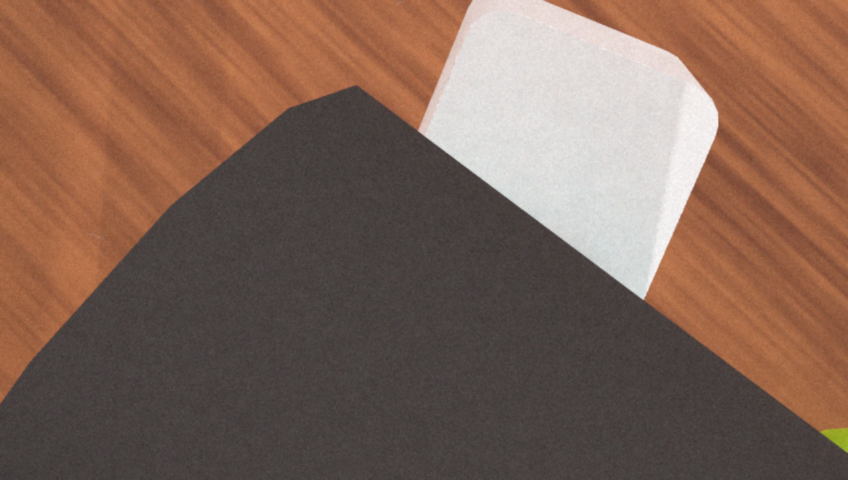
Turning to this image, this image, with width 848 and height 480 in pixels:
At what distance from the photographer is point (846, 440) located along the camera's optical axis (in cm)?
62.9

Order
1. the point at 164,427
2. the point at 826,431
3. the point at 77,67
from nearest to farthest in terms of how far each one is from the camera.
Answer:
the point at 164,427 → the point at 826,431 → the point at 77,67

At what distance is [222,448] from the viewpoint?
20.1 cm

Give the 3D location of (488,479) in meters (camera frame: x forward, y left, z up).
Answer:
(0.202, -0.006, -0.023)

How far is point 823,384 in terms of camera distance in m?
0.699

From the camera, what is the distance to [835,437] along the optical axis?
0.633 m

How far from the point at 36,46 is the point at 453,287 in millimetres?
526

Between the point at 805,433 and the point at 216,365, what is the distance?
0.227 feet

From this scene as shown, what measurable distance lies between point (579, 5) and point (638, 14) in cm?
2.2

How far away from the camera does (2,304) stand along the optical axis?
2.246ft

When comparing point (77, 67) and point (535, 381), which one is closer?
point (535, 381)

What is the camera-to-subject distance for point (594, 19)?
740mm

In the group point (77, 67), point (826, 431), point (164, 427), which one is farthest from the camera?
point (77, 67)

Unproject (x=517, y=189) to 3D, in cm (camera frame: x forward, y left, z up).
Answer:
(36.8, -1.7, 0.9)

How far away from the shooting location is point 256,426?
202 mm

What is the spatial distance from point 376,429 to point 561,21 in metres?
0.191

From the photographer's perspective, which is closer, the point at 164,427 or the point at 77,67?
the point at 164,427

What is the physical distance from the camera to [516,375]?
21.1 cm

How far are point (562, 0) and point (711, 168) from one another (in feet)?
0.268

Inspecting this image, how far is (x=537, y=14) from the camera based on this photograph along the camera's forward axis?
376 millimetres

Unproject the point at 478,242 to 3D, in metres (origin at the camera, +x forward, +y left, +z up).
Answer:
(0.222, -0.006, 0.000)

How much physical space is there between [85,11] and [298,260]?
53.1cm
